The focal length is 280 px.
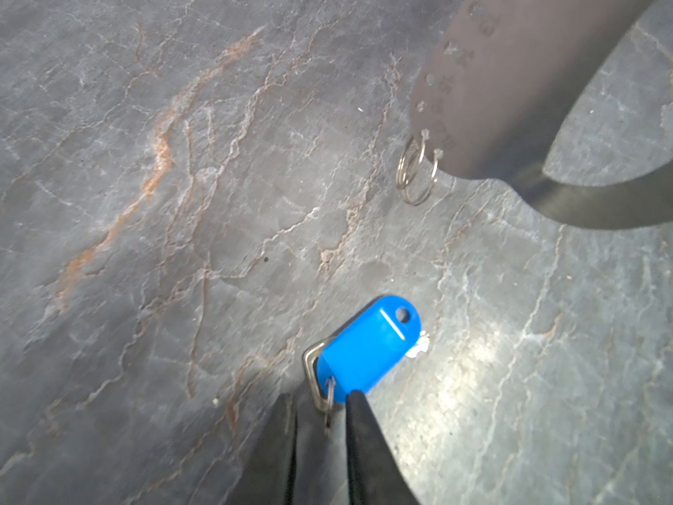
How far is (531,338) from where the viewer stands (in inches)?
5.11

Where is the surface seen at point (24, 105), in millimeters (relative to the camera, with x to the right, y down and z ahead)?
(-161, -71, 134)

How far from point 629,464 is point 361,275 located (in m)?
0.122

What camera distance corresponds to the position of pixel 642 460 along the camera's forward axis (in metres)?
0.120

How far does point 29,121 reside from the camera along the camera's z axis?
131 millimetres

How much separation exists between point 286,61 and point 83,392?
17.9 centimetres

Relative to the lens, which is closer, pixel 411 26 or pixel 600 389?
pixel 600 389

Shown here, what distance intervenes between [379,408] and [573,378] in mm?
84

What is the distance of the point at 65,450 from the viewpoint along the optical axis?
94mm

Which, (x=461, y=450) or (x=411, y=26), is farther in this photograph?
(x=411, y=26)

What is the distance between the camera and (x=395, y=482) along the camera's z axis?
63 mm

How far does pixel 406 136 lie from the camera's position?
0.156 meters

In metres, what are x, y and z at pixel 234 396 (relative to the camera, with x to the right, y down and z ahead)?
(-0.040, 0.052, 0.107)

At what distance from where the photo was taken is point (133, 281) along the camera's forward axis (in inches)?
4.52

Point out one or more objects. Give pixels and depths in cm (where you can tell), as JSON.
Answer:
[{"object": "split rings", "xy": [412, 169]}, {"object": "blue-tagged key", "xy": [370, 346], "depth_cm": 11.4}]

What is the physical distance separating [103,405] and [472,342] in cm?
14.7

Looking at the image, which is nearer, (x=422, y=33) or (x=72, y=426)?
(x=72, y=426)

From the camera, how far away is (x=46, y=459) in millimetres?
93
